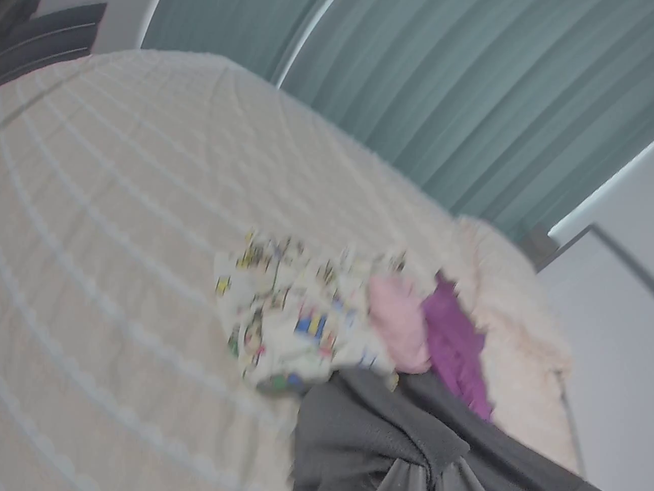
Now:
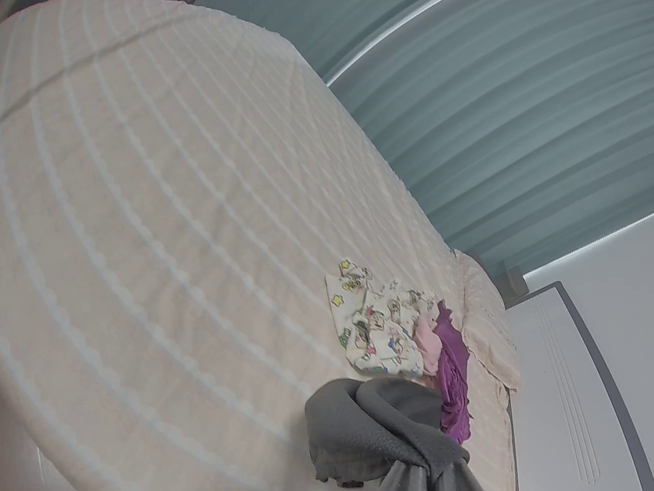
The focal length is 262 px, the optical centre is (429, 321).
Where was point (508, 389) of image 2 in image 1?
[558, 372]
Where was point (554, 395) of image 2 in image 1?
[622, 367]
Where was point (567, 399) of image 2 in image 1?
[641, 369]
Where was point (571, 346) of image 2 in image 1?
[629, 297]
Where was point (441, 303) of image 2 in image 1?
[440, 273]
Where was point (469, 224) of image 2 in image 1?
[471, 185]
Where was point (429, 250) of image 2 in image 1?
[416, 216]
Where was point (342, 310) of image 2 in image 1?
[231, 299]
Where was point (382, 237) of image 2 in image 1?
[335, 205]
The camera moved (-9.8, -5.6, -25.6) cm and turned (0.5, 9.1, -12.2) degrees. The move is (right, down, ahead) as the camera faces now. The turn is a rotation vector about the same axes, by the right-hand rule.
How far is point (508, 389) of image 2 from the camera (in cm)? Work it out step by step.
In image 1: (558, 372)
Lens distortion: too large to triangulate
Depth by eye ≈ 111.9 cm
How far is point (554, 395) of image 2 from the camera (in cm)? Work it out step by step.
In image 1: (622, 367)
Lens distortion: too large to triangulate
Depth by eye ≈ 96.7 cm
